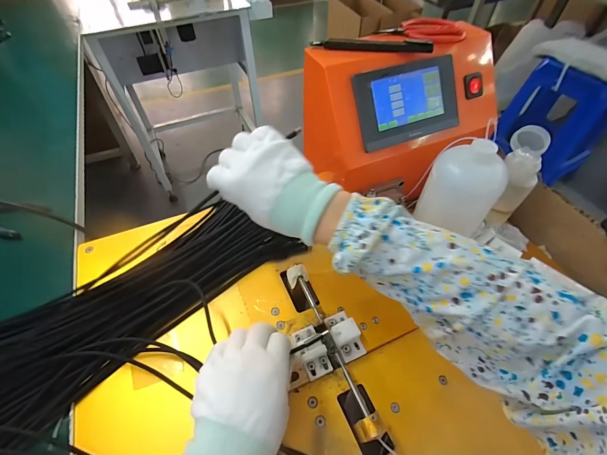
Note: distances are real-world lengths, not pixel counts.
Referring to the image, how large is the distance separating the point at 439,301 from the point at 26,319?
385 mm

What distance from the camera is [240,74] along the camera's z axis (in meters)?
1.522

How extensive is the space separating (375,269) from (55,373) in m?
0.323

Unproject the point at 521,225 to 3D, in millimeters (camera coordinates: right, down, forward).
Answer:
(321, -2, 443)

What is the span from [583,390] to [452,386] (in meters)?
0.143

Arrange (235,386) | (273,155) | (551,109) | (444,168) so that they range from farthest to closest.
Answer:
(551,109), (444,168), (273,155), (235,386)

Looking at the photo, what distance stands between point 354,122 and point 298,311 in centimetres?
22.9

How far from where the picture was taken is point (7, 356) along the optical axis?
0.942 ft

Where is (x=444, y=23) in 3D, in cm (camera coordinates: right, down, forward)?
(18.0, -26.0, 38.4)

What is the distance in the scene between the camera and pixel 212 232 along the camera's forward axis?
1.285ft

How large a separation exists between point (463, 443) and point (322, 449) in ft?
0.439

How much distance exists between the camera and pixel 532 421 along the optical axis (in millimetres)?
209

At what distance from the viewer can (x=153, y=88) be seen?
6.038ft

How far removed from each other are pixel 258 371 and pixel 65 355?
0.214 metres

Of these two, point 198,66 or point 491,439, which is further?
point 198,66

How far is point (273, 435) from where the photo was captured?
0.219m

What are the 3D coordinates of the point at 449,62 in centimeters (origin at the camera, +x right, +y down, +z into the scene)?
(17.5, -19.7, 36.0)

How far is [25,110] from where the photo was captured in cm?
80.6

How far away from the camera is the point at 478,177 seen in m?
0.337

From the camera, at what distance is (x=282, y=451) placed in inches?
10.63

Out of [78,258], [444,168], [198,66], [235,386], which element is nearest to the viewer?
[235,386]

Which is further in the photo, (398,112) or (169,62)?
(169,62)

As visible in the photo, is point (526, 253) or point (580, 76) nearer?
point (526, 253)
